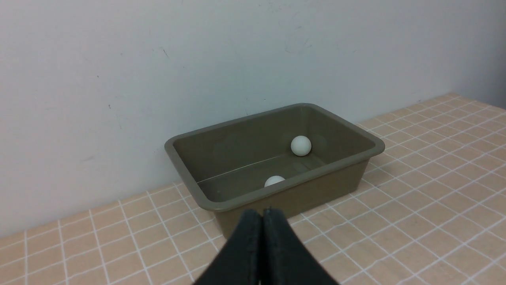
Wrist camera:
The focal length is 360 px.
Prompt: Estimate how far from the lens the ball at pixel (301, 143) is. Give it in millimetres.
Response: 681 millimetres.

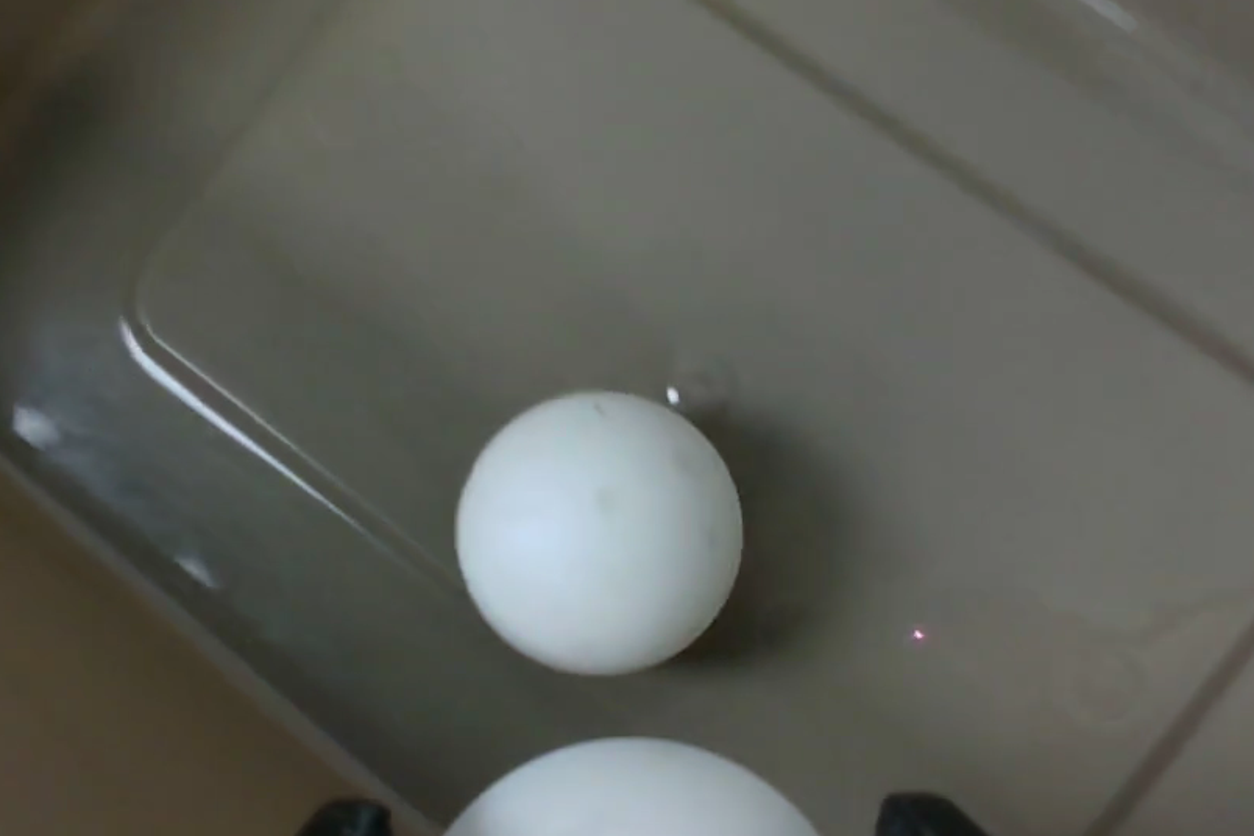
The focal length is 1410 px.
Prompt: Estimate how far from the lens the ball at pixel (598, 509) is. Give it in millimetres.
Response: 177 millimetres.

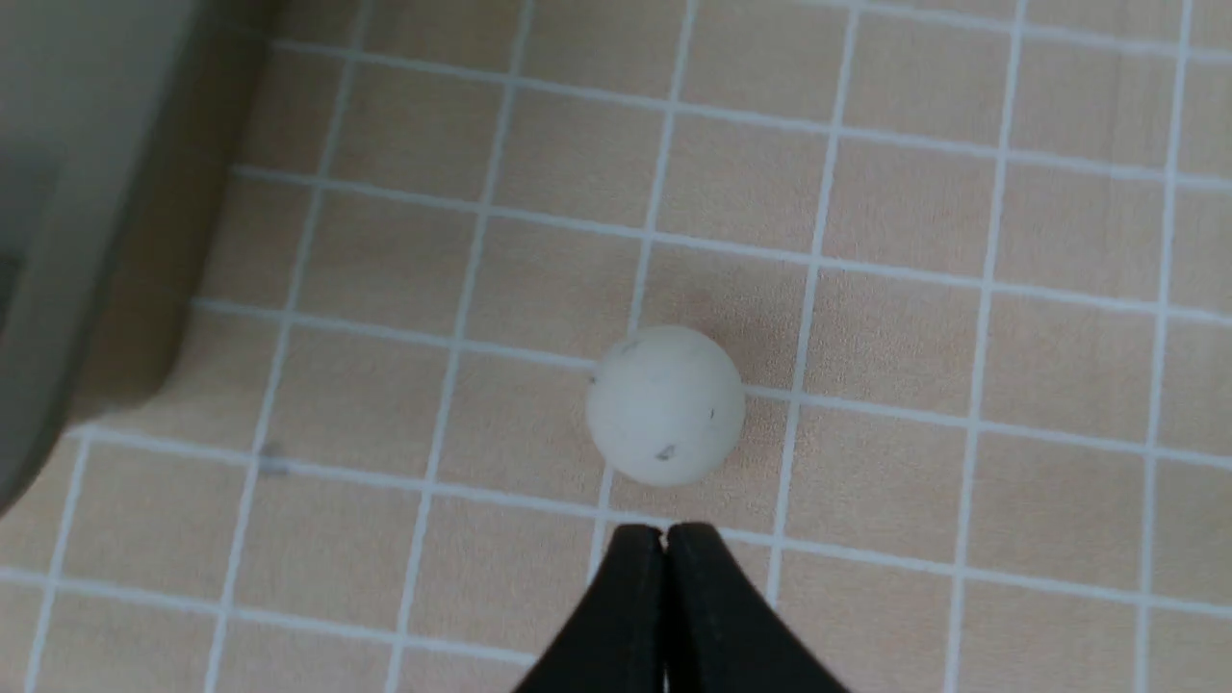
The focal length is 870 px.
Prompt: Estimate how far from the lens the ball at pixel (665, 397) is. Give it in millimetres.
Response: 201 millimetres.

